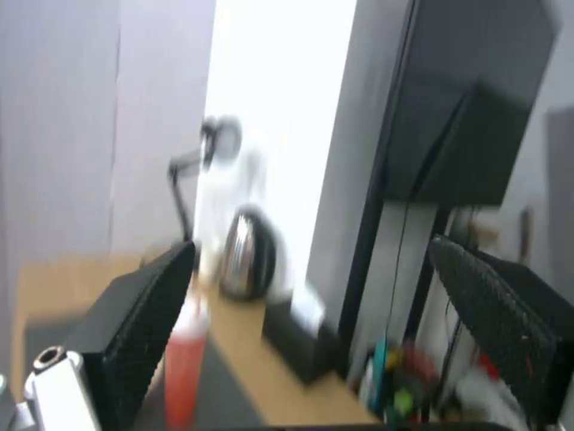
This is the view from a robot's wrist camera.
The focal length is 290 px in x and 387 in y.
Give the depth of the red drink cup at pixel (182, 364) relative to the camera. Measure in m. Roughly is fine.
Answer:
0.54
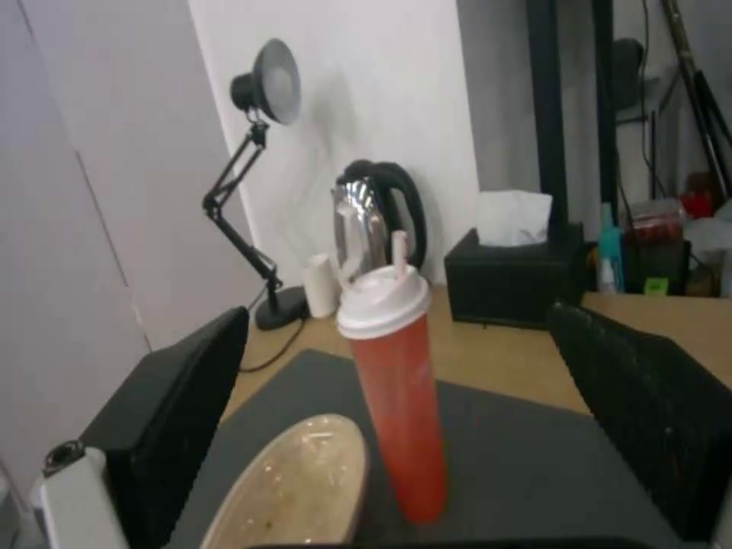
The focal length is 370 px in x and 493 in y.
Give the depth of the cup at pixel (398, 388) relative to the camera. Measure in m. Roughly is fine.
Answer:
0.33
